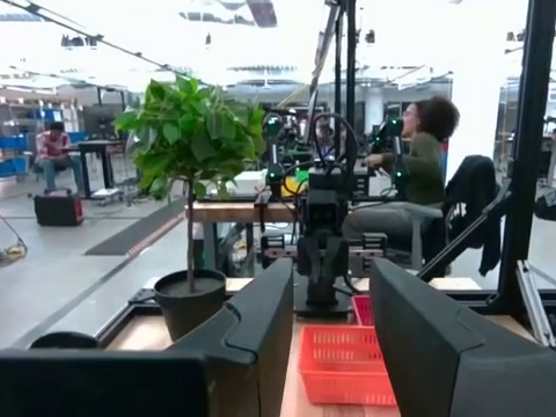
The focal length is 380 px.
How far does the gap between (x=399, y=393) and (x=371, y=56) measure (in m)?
4.702

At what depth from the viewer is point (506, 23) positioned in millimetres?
3557

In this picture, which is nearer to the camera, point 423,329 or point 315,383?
point 423,329

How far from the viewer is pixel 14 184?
16.634 ft

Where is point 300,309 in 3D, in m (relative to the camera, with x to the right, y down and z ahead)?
(0.044, 0.193, 0.710)

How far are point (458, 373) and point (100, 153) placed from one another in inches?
222.71

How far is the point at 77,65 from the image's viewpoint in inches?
186.93

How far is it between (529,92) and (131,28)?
190.32 inches

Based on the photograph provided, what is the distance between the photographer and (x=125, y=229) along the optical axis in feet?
14.196

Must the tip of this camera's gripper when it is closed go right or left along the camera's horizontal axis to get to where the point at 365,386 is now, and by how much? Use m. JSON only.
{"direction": "right", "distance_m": 0.095}

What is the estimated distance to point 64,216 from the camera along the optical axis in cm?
437.5

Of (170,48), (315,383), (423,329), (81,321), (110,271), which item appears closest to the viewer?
(423,329)

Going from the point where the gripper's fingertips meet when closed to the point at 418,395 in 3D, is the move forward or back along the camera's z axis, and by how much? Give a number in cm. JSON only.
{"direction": "back", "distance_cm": 3.6}

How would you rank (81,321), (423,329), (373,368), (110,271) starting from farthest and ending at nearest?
(110,271) → (81,321) → (373,368) → (423,329)

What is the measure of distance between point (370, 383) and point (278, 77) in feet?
14.916

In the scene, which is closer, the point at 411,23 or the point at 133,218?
the point at 411,23

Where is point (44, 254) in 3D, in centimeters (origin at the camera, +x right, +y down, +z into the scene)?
(-218.1, 43.0, 363.6)

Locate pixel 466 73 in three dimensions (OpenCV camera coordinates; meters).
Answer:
(1.996, -1.431, 3.838)

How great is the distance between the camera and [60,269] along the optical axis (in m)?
3.246

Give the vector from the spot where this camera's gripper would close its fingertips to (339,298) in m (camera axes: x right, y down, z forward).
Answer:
(0.105, 0.157, 0.622)

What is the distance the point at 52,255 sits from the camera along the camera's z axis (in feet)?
11.794

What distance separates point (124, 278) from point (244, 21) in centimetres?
319.4

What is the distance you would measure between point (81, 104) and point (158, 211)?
1.716 m

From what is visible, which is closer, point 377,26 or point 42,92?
point 377,26

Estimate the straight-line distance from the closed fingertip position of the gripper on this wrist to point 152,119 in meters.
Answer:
0.473

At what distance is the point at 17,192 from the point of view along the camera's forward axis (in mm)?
5034

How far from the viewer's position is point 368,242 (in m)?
0.539
